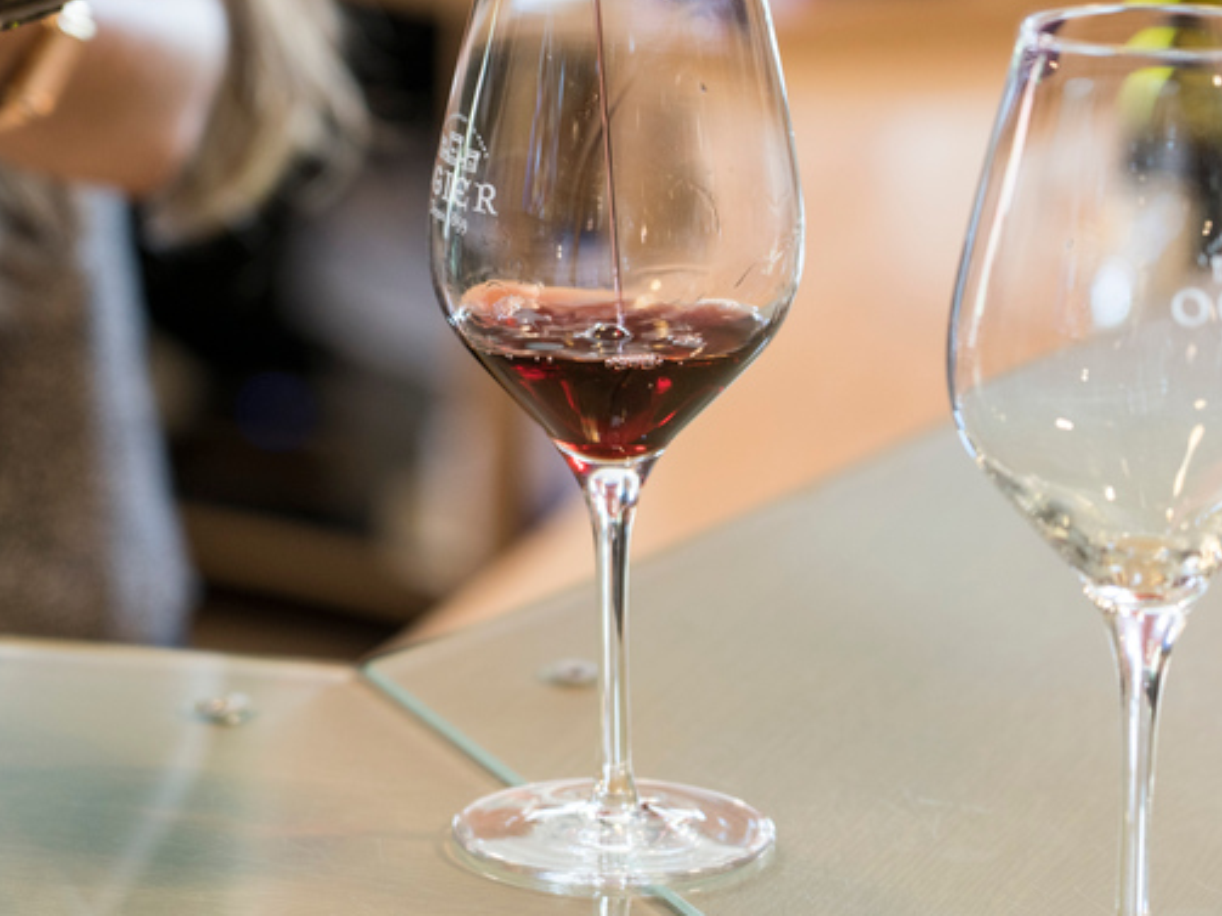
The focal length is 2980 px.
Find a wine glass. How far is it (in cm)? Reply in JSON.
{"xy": [613, 295], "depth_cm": 70.6}
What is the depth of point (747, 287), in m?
0.708
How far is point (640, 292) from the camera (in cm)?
70.5
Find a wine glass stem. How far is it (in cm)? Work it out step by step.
Location: (615, 628)
Edge pixels: (611, 467), (618, 815)
Apparent span = sqrt((618 - 611)**2 + (815 - 467)**2) = 348 px
Real span ~ 8.3 cm
Distance from the camera = focal length * real span / apparent span = 2980 * 8.3 / 348 = 71.1 cm
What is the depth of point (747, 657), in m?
0.810
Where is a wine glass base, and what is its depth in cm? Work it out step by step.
Location: (608, 841)
Edge pixels: (455, 837), (776, 834)
Apparent span = sqrt((776 - 455)**2 + (837 - 834)**2) = 321 px
Real span ~ 7.5 cm
Distance from the camera = focal length * real span / apparent span = 2980 * 7.5 / 321 = 69.6 cm
